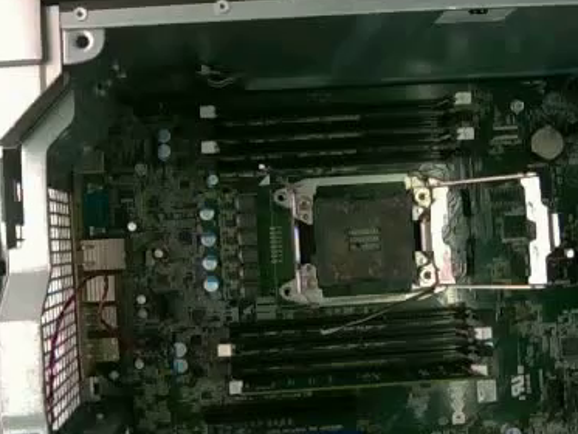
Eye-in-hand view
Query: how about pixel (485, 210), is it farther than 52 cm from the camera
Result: No
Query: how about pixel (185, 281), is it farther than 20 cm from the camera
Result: Yes
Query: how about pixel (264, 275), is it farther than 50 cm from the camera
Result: No
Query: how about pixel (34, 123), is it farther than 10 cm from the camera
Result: Yes
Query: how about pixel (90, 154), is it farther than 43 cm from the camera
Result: No
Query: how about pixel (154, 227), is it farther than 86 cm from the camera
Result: No
